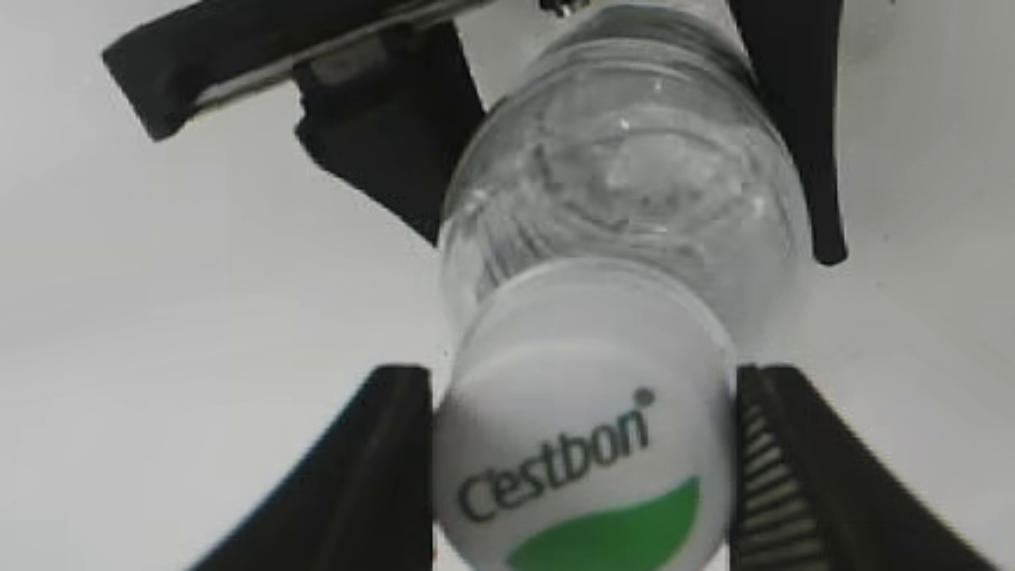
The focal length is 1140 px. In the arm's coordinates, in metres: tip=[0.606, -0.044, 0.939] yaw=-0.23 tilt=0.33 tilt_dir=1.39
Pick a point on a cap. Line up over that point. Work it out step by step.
Cap: at (585, 476)
Going straight down, the gripper lands at: (586, 456)
Gap right in the picture ≈ 0.000 m
Gap up in the picture ≈ 0.003 m
Picture right, in the arm's axes = (cos(yaw), sin(yaw)) = (cos(-0.23), sin(-0.23)) = (0.974, -0.228)
Picture up, in the arm's axes = (-sin(yaw), cos(yaw)) = (0.228, 0.974)
Move = gap right · picture right + gap up · picture up = 0.000 · (0.974, -0.228) + 0.003 · (0.228, 0.974) = (0.001, 0.003) m
Target = tip + move = (0.606, -0.044) + (0.001, 0.003) = (0.607, -0.041) m
Distance to move = √(0.001² + 0.003²) = 0.003 m
Lined up to begin with (within 0.02 m)? 0.003 < 0.02, so yes
